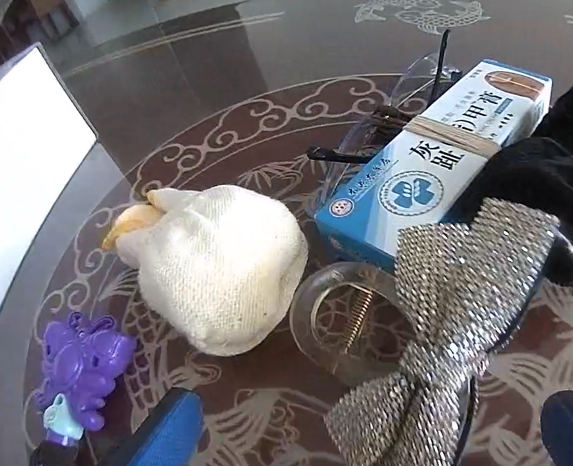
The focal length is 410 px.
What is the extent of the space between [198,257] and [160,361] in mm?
63

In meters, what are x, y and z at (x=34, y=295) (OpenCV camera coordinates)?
(-0.168, 0.035, 0.226)

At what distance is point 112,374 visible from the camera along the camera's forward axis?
0.156 meters

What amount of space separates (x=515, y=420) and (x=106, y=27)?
11.656 ft

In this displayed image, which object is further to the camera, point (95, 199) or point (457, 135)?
point (95, 199)

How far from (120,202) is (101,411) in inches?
5.20

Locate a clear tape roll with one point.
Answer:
[336, 318]

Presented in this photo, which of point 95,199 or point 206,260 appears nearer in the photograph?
point 206,260

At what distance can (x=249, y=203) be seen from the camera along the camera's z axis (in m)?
0.148

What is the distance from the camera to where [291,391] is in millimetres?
141

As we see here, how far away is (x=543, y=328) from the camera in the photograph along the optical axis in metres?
0.123

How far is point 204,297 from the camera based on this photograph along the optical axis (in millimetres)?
126

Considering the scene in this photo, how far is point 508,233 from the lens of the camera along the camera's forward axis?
86mm

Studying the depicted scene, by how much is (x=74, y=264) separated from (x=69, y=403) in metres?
0.103

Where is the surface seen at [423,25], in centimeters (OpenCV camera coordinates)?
(9.9, -16.7, 27.7)

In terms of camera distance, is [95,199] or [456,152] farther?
[95,199]

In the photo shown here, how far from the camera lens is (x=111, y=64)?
1.451 feet

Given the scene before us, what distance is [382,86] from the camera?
0.236m
